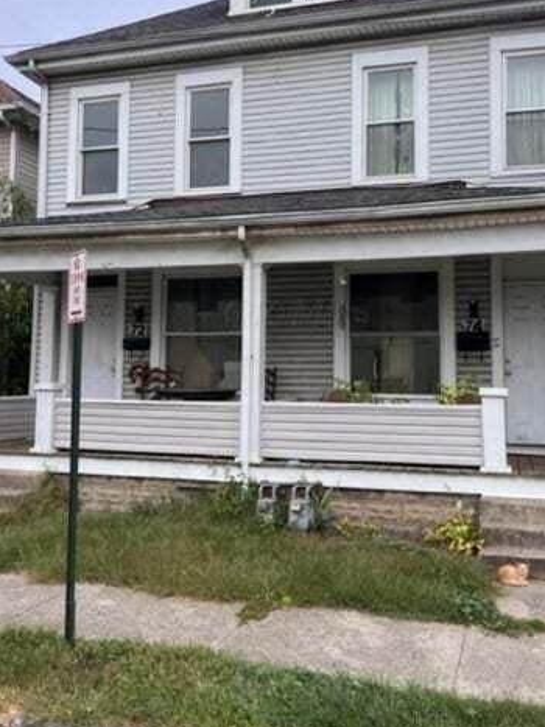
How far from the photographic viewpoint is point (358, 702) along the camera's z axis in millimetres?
3819

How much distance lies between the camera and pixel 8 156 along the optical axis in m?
14.0

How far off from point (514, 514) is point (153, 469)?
3860 mm

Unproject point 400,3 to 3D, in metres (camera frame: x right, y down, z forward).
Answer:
(1.61, -4.52, 9.10)

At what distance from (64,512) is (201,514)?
1637 mm

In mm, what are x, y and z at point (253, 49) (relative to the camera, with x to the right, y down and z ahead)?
(-269, -4319, 10050)

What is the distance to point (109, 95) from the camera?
35.6 ft

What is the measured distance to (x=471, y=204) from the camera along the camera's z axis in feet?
23.6

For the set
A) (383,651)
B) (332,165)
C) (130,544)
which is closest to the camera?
(383,651)

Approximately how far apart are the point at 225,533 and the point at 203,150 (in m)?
5.69

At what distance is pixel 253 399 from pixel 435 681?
170 inches

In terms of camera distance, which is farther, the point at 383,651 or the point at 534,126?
the point at 534,126

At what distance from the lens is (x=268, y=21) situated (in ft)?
32.1

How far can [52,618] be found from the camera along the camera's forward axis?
17.5 feet

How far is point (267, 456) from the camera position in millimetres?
8187

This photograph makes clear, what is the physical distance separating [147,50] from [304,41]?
227cm

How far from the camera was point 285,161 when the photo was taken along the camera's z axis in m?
10.0

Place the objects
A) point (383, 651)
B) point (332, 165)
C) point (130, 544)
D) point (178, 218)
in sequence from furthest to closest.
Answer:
point (332, 165) > point (178, 218) > point (130, 544) > point (383, 651)

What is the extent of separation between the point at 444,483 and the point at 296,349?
10.7ft

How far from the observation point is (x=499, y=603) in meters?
5.69

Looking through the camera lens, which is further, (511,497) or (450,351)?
(450,351)

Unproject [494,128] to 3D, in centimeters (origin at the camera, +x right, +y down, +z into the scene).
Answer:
(273, -289, 898)

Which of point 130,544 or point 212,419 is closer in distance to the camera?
point 130,544
